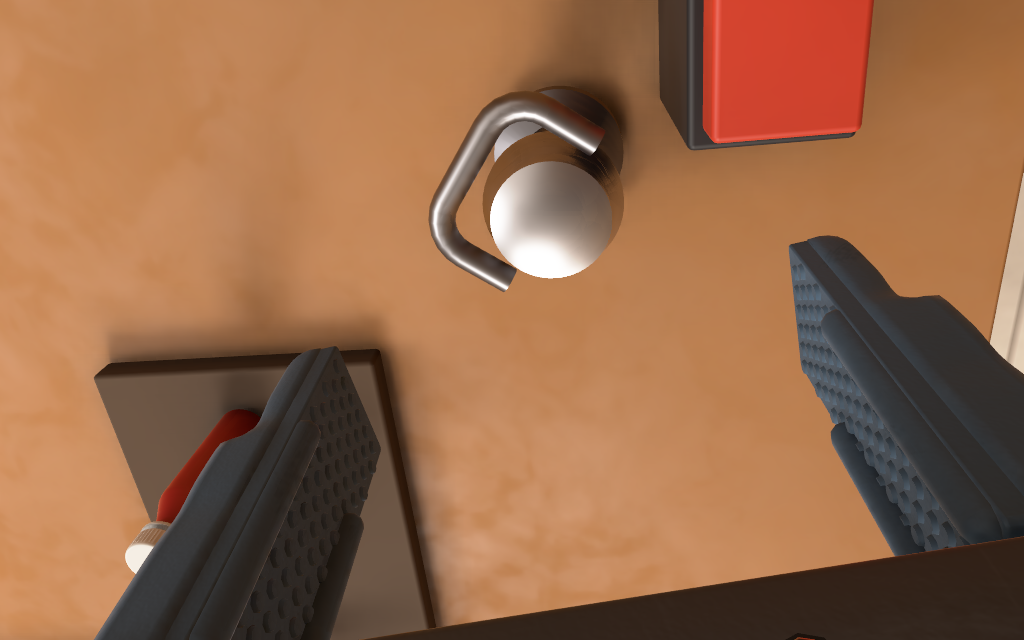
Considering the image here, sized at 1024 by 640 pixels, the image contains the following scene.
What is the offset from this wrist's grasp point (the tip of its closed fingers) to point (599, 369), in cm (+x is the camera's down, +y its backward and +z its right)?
(1.4, -17.0, 2.7)

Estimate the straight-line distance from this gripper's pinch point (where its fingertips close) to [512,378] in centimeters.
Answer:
17.7

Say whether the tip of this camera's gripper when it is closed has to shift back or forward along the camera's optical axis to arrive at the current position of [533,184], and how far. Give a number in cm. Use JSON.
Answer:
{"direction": "forward", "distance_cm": 4.7}

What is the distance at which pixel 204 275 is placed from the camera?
31.9 cm

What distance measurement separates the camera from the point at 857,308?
0.114 metres

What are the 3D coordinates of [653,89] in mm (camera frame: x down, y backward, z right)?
(-84, -270, 52)

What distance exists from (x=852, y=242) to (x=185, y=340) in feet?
0.941

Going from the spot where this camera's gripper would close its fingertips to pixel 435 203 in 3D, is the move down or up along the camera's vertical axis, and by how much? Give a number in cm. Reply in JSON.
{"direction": "up", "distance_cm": 4.0}

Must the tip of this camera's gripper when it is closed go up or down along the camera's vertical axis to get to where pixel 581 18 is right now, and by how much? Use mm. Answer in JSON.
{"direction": "up", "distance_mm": 114}

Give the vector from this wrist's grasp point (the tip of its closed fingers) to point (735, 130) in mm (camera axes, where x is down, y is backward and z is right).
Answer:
(-54, -29, 43)

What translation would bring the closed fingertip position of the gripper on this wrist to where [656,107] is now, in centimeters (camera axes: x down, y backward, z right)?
(-8.5, -11.9, 4.2)

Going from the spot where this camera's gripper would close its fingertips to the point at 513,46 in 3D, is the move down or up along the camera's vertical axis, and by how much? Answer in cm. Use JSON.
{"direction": "up", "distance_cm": 10.6}

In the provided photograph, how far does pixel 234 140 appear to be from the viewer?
11.47 inches

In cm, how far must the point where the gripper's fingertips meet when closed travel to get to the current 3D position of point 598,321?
16.2

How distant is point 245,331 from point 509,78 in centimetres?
16.1

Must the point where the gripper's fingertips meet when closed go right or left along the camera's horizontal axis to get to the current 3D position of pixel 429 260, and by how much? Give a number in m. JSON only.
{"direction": "left", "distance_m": 0.046}

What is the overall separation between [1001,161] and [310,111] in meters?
0.258

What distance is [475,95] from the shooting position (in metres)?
0.276

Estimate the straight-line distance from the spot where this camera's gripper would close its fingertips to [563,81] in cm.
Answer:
15.2

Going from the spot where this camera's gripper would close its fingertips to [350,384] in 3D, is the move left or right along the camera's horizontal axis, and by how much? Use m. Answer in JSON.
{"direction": "left", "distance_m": 0.046}
